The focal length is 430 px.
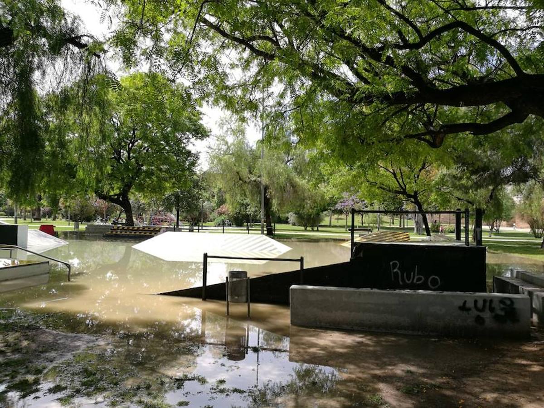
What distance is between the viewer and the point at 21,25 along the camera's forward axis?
21.0ft

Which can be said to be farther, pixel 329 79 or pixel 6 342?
pixel 329 79

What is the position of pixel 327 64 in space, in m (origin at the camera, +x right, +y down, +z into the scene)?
(1.16, -2.95, 9.02)

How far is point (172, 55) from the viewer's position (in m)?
8.62

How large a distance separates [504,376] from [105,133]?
7680 millimetres

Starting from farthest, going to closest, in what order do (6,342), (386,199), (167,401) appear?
(386,199) > (6,342) > (167,401)

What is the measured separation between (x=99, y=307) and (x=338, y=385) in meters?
6.14

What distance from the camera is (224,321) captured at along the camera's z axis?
26.7 ft

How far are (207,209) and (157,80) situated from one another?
5425 centimetres

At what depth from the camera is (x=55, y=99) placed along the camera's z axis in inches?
282

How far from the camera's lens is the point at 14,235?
1839 centimetres

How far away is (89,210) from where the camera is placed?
5250cm

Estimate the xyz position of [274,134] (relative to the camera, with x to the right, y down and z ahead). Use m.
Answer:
(0.08, -1.84, 11.27)

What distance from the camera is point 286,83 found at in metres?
9.72

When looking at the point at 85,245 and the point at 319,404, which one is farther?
the point at 85,245

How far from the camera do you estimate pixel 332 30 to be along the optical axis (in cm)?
754

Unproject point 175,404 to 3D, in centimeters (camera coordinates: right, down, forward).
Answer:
(-97, 200, 427)

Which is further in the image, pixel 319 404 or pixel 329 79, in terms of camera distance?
pixel 329 79

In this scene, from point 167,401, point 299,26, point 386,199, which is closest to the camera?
point 167,401

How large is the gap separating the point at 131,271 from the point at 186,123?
18.4 m

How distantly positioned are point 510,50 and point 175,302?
938 centimetres

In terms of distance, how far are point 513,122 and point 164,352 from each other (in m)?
8.03

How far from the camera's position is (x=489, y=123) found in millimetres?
9258
